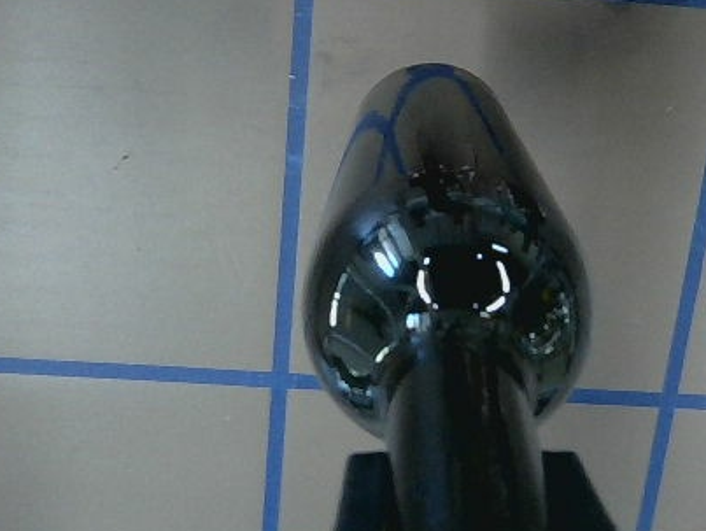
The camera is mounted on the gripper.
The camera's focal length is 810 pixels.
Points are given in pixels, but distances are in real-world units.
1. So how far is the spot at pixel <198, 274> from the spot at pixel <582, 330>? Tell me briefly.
318 mm
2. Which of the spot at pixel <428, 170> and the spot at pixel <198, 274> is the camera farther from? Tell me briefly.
The spot at pixel <198, 274> sits farther back.
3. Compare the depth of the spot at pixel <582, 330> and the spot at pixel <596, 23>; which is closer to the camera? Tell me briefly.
I'd say the spot at pixel <582, 330>.
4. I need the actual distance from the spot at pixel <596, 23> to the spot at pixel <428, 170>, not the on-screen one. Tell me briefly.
Somewhere around 276 mm.
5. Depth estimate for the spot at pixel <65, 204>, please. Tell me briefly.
Approximately 463 mm.
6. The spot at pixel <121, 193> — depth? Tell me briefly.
That's 461 mm.
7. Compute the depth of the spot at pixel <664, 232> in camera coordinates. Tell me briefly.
I'd say 462 mm.
